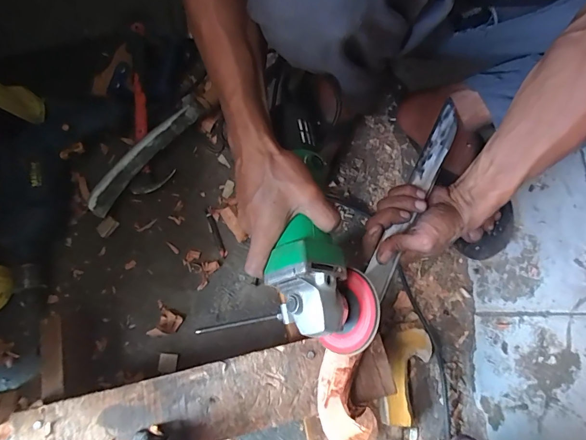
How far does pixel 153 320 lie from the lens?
51.2 cm

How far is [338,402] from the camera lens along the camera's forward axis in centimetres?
37.6

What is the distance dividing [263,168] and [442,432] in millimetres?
423

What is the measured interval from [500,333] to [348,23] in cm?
48.0

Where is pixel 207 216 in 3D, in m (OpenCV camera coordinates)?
(-0.131, -0.006, 0.555)

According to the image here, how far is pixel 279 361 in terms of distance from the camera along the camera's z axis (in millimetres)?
409

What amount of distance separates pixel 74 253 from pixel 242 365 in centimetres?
31.3

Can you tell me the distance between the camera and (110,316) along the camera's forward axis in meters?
0.51

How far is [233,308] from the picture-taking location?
0.53 meters

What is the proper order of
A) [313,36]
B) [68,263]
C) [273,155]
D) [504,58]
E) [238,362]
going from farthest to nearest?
[68,263] → [504,58] → [238,362] → [273,155] → [313,36]

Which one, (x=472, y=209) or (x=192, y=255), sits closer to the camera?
(x=472, y=209)

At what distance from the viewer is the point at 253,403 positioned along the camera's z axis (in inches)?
15.53

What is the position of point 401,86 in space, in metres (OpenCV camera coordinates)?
(0.182, -0.226, 0.630)

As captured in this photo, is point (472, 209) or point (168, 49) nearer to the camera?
point (472, 209)

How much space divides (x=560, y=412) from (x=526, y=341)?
0.10 metres

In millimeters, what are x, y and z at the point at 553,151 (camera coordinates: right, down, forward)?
(254, -67, 368)

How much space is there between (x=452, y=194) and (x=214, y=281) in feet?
1.12

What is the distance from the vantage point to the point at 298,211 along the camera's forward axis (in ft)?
1.16

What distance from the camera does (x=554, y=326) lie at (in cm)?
52.6

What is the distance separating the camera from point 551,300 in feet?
1.76

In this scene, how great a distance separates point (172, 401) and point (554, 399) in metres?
0.49

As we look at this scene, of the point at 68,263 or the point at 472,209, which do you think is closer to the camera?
the point at 472,209

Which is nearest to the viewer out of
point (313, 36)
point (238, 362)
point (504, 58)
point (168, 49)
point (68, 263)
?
point (313, 36)
